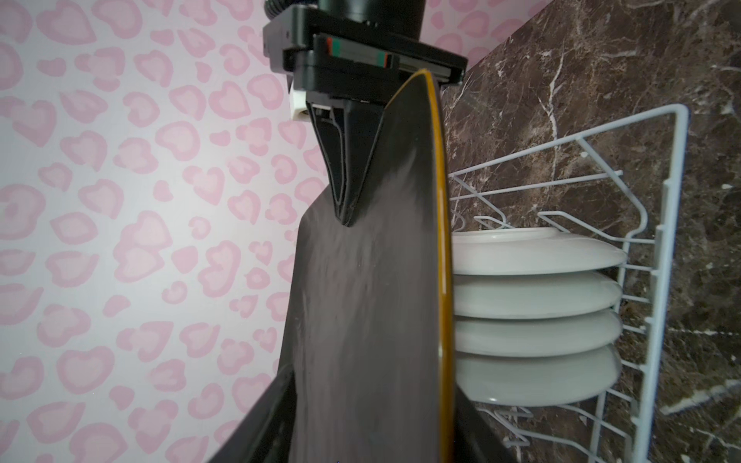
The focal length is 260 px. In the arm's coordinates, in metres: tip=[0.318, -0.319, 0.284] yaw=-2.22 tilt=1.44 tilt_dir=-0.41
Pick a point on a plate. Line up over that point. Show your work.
Plate: at (541, 381)
Going straight down, the gripper lands at: (696, 451)
Gap right in the image ~ -0.012 m
Gap up in the image ~ 0.025 m
Image right, in the arm's axes = (cos(yaw), sin(yaw)) = (cos(-2.22), sin(-2.22)) = (-0.605, -0.797)
Image up, in the arm's axes = (-sin(yaw), cos(yaw)) = (0.797, -0.605)
Move = gap right * image right + gap up * image up = -0.012 * (-0.605, -0.797) + 0.025 * (0.797, -0.605) = (0.027, -0.006) m
Target = tip + move = (0.318, -0.319) + (0.027, -0.006) = (0.345, -0.325) m
Length of the move = sqrt(0.027**2 + (-0.006)**2) = 0.028 m
Lined up to begin with (within 0.02 m)? 0.028 >= 0.02, so no
